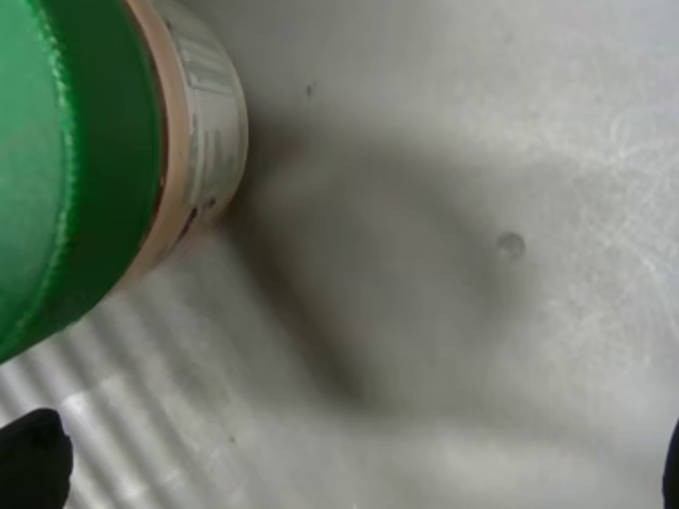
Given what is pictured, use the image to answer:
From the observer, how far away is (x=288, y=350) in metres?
0.15

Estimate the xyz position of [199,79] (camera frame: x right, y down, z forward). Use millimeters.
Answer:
(-26, -32, 106)

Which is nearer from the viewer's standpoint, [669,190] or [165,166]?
[165,166]

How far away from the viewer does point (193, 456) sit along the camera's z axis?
15.9cm

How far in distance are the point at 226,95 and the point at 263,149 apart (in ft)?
0.07

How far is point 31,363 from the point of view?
157 mm

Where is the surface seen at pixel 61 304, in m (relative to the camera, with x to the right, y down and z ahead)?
(-0.035, 0.006, 0.072)

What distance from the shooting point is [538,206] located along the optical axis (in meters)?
0.14

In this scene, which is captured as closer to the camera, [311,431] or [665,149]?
[665,149]

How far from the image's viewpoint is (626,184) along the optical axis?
135 millimetres

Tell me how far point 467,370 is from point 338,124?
69mm

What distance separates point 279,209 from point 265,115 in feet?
0.08

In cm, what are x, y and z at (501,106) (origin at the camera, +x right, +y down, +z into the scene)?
(3.8, -3.5, 13.5)

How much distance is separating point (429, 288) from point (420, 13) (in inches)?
2.57

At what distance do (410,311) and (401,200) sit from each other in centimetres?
2.8

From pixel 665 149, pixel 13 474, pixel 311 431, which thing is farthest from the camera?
pixel 311 431

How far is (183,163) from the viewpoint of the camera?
96mm

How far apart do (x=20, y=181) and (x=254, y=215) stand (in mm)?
82

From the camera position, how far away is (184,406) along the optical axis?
156 mm

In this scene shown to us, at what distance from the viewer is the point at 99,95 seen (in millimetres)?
69

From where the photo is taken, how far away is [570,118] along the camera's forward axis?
13.4 centimetres

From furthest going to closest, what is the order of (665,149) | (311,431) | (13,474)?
(311,431), (665,149), (13,474)
